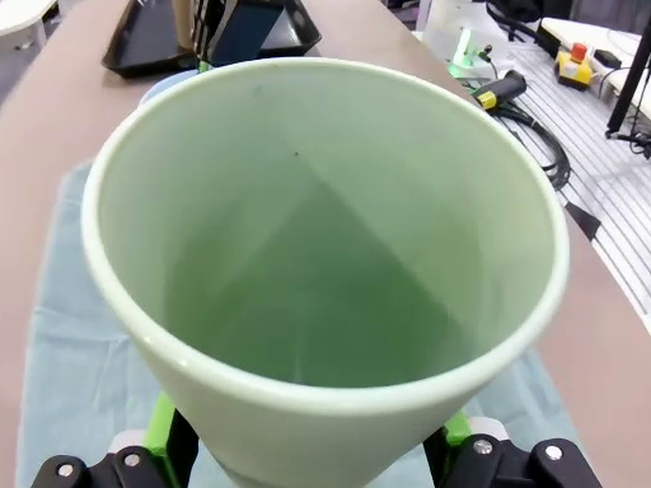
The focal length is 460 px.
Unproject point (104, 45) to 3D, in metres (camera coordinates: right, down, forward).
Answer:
(-0.340, -0.306, 0.609)

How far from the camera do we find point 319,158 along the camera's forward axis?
0.396 feet

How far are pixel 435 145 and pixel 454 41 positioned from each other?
87.4 cm

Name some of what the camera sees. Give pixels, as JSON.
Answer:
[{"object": "cup", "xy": [324, 284]}]

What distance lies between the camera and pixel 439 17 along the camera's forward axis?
0.843 m

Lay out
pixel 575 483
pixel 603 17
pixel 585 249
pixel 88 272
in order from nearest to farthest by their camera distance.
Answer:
1. pixel 575 483
2. pixel 88 272
3. pixel 585 249
4. pixel 603 17

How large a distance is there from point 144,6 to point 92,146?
1.479 ft

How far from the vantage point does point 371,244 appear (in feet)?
0.441

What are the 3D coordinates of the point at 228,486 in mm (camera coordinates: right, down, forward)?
(-53, 129, 221)

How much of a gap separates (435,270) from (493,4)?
2.400m

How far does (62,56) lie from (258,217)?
0.664 metres

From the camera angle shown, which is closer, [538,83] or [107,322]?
[107,322]

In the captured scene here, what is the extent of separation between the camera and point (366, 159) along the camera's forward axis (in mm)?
119

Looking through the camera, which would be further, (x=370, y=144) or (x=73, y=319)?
(x=73, y=319)

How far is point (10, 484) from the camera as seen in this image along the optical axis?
0.679ft

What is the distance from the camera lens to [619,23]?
2842mm

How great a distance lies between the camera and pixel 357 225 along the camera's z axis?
0.132 meters

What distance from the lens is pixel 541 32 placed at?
108.9cm
